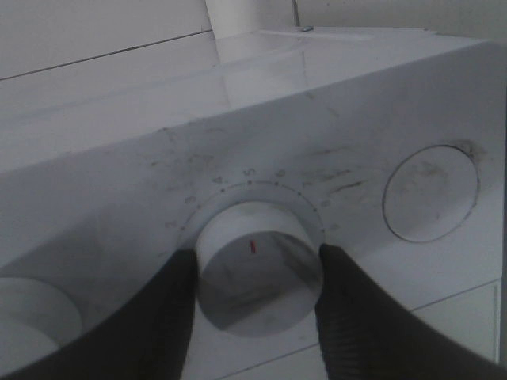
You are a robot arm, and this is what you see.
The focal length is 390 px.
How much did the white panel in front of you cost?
I can't tell the price of the panel from this photo.
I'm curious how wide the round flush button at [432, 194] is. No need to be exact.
approx. 4 cm
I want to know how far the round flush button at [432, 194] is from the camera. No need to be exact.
approx. 14 cm
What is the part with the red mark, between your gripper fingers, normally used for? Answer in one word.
Turning
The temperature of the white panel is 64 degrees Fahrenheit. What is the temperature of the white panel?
64 degrees Fahrenheit
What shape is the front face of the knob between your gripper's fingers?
Round, like a circle.
